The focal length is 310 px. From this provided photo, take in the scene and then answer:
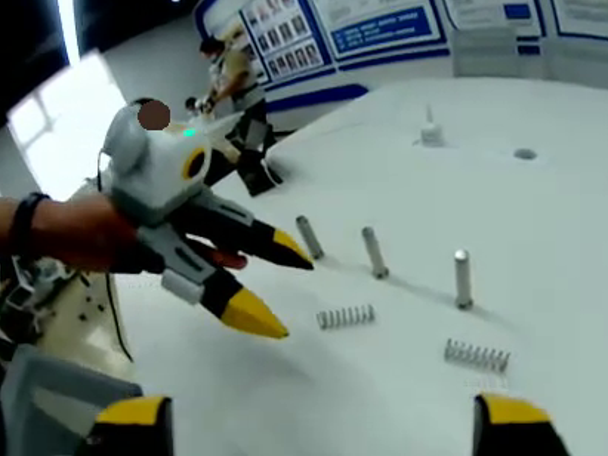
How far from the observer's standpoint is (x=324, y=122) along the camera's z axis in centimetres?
91.5

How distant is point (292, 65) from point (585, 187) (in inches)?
133.13

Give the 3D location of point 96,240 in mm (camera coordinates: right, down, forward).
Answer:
(-165, 6, 207)

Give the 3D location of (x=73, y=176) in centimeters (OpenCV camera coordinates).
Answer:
(-318.0, -77.2, 338.0)

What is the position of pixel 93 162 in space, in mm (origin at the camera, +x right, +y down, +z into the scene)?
(-2914, -968, 3534)

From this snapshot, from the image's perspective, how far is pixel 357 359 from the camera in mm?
238

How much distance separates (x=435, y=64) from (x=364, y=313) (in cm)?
233.5

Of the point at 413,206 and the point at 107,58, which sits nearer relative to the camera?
the point at 413,206

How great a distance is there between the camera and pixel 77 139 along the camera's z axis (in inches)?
130.78

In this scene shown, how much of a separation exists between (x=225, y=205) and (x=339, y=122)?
66.9 centimetres

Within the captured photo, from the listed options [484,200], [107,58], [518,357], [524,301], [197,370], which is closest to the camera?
[518,357]

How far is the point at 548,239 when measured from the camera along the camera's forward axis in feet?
0.811

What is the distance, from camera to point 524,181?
335 mm

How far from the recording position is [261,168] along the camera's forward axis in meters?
0.606

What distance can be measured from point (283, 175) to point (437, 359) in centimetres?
52.1

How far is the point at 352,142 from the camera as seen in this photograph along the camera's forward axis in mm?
667

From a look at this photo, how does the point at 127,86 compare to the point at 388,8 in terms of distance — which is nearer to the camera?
the point at 388,8

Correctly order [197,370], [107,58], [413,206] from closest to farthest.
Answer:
[197,370], [413,206], [107,58]

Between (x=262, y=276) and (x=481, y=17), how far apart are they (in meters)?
2.150

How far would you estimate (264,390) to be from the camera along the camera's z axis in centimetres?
24.5

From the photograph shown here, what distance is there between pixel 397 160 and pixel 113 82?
455.7cm

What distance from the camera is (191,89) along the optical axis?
4174 millimetres

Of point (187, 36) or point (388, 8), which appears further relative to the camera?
point (187, 36)
